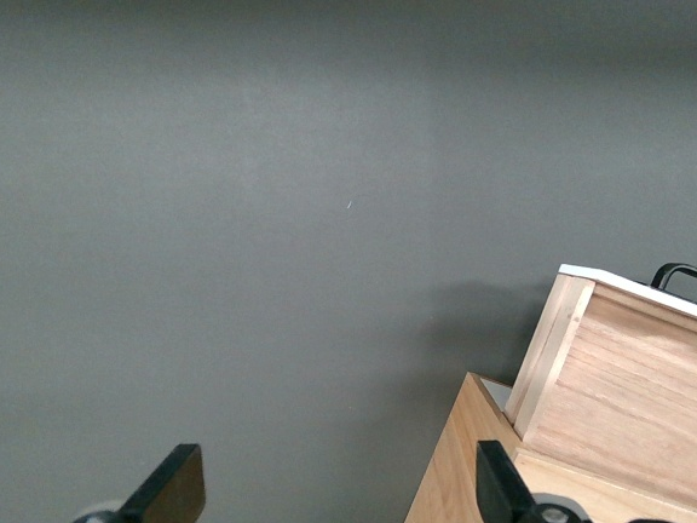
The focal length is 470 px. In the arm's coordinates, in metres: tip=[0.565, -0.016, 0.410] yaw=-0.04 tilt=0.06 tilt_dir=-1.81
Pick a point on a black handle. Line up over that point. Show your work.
Black handle: pixel (664, 273)
Where the gripper would land: (367, 297)
Offset right in the picture ≈ 0.281 m
Offset up in the picture ≈ 0.038 m
Picture right, in the arm's axes = (cos(yaw), sin(yaw)) = (cos(-0.04), sin(-0.04)) = (0.999, -0.040)
Picture up, in the arm's axes = (-sin(yaw), cos(yaw)) = (0.040, 0.999)
Move = offset right × picture right + offset up × picture up = 0.281 × (0.999, -0.040) + 0.038 × (0.040, 0.999) = (0.282, 0.027) m
Target = tip + move = (0.565, -0.016) + (0.282, 0.027) = (0.847, 0.011) m
Distance to move = √(0.282² + 0.027²) = 0.283 m
Lined up before the move (within 0.02 m)? 0.283 ≥ 0.02, so no
